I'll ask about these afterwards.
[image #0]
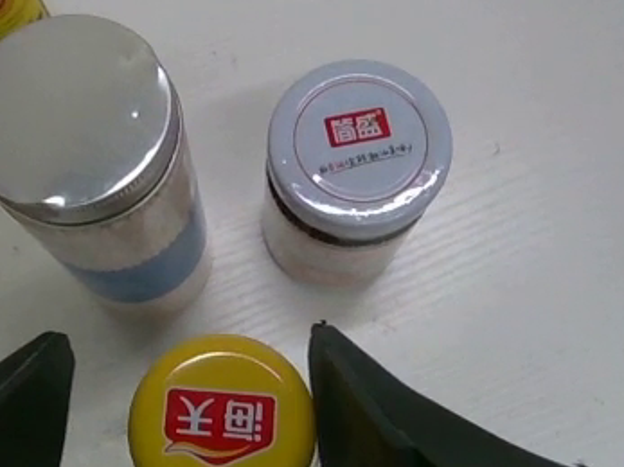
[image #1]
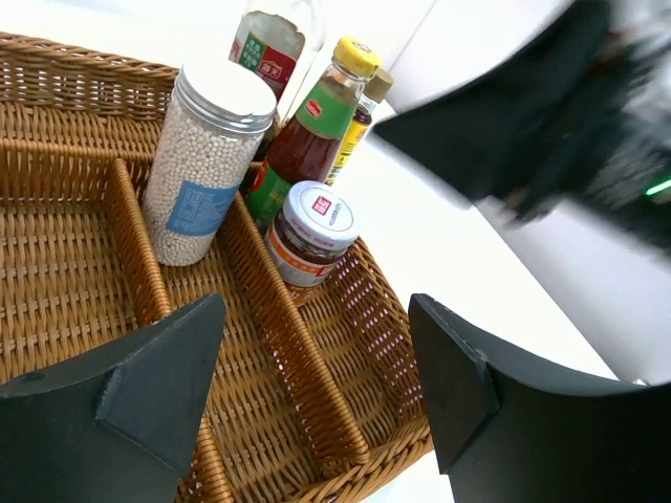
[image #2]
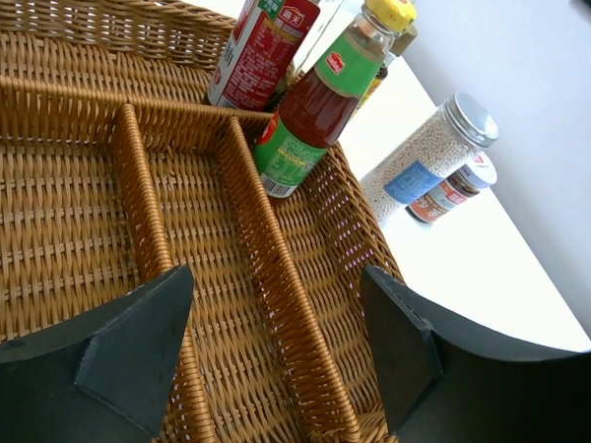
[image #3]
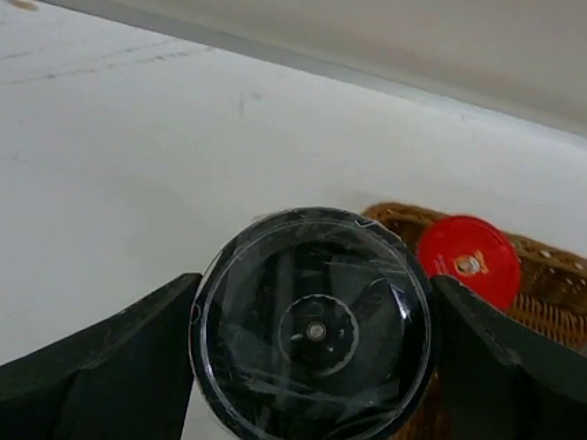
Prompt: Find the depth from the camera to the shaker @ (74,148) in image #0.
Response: 176 millimetres.

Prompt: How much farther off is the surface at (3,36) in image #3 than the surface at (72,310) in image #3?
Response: 107 millimetres.

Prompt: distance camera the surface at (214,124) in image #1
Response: 230 millimetres.

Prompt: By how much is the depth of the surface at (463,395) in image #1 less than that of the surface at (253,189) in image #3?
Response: 392 millimetres.

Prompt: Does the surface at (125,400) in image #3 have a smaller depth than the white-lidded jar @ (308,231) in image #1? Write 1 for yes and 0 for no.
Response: 1

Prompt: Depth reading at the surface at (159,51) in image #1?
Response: 516 millimetres.

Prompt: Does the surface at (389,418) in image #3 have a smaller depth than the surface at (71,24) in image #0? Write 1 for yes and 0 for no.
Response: 1

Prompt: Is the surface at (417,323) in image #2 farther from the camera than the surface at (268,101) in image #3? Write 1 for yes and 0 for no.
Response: 0

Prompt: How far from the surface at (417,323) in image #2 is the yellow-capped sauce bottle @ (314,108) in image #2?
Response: 217 millimetres.

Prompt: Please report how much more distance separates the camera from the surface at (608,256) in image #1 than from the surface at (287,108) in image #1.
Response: 293 millimetres.

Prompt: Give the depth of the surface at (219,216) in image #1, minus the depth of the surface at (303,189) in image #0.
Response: 60 millimetres.

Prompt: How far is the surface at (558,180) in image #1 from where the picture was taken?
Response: 189 millimetres.

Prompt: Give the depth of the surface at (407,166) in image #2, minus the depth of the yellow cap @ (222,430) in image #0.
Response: 270 millimetres.

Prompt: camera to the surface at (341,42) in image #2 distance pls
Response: 254 millimetres.

